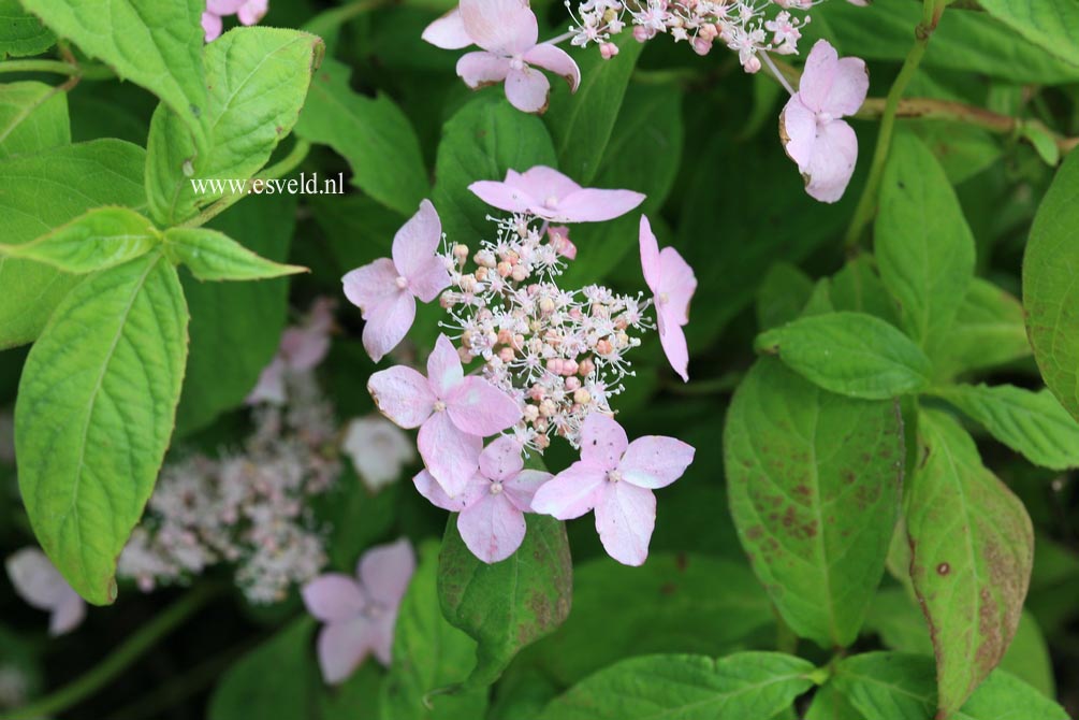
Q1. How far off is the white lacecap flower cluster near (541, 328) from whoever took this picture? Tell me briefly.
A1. I'd say 25.6cm.

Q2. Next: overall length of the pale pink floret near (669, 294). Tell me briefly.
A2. Somewhere around 3.0cm.

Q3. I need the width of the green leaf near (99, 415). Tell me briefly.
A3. Close to 2.5cm.

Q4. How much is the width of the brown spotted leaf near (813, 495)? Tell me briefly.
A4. About 3.2cm.

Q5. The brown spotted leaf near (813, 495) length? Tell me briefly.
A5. Probably 5.5cm.

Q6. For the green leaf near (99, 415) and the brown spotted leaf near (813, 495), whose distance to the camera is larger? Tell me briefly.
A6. My answer is the brown spotted leaf.

